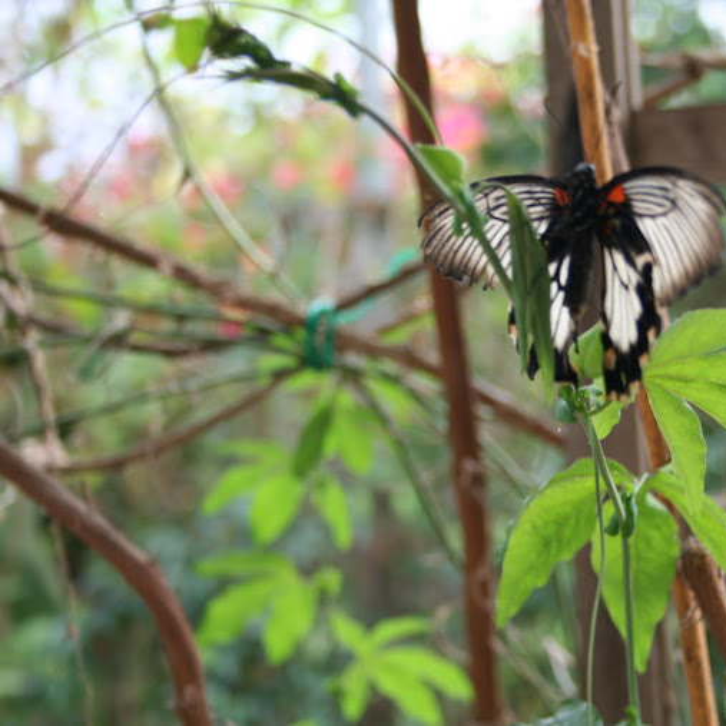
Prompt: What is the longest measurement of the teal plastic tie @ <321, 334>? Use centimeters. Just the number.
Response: 3.6

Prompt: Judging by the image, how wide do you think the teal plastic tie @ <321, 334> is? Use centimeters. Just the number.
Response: 1.4

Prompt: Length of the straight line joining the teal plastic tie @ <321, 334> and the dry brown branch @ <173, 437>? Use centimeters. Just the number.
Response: 9.8

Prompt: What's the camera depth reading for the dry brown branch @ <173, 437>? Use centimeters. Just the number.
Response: 78.1

